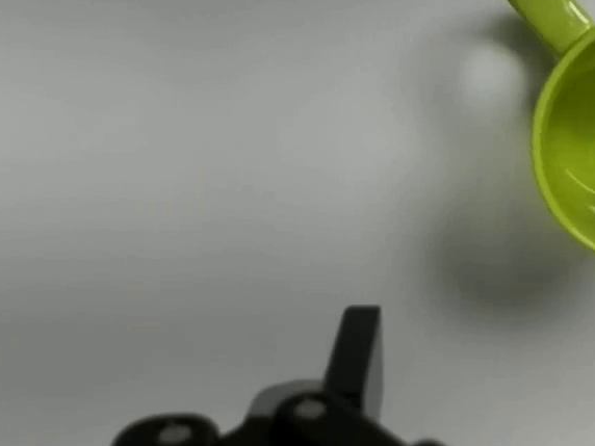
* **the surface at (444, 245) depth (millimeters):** 359
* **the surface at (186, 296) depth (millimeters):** 405
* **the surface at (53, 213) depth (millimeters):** 415
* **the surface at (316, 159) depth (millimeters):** 367
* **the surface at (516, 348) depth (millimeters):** 361
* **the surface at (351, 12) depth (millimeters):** 346
